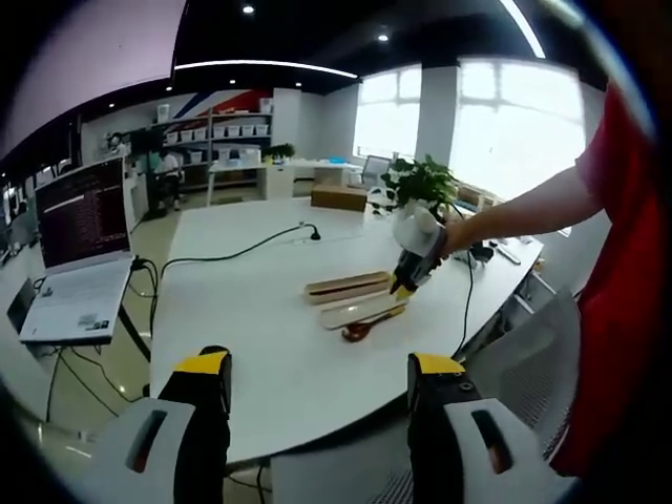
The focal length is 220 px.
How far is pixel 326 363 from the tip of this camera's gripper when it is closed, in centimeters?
28.1

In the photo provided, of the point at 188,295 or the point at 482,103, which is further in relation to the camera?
the point at 482,103

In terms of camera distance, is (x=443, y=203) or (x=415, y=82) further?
(x=415, y=82)

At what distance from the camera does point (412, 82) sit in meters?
2.854

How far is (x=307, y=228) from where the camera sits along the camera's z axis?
90.5cm

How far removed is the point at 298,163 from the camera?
133.06 inches

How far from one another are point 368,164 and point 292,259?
9.827 feet

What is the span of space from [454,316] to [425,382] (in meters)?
0.503

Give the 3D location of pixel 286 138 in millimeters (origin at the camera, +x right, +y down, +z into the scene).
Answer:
(-1204, -3184, 5410)

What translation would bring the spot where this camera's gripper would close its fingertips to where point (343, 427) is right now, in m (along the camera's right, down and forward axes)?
(0.023, 0.207, 0.132)

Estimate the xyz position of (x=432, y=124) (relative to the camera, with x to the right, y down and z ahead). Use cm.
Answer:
(152.7, -195.0, 266.2)

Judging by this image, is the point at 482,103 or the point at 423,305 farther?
the point at 482,103

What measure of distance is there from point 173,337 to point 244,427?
0.245 meters

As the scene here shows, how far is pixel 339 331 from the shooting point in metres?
0.438

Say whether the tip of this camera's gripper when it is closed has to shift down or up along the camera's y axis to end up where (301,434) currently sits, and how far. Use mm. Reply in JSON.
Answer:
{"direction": "down", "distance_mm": 209}

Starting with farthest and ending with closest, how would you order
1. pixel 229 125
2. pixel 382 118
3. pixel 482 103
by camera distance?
pixel 229 125 > pixel 382 118 > pixel 482 103

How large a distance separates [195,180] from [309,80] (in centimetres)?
407.7

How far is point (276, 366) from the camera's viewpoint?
1.137 ft

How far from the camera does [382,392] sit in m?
0.314

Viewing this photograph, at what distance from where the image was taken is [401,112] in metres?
3.288

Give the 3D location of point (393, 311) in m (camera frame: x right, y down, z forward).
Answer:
(0.148, 0.133, 0.496)

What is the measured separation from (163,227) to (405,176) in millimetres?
3725

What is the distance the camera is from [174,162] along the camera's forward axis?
3.827 m

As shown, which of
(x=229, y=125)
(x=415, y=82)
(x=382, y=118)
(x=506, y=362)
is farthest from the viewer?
(x=229, y=125)

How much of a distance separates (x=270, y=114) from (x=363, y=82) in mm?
2581

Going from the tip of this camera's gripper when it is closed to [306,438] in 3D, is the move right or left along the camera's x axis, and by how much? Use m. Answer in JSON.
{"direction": "left", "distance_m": 0.032}

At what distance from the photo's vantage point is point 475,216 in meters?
0.340
